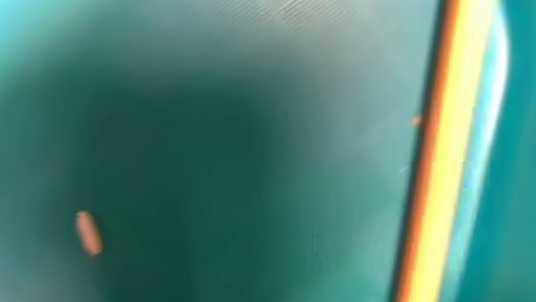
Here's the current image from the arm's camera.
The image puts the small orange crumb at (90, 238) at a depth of 8.8 centimetres.
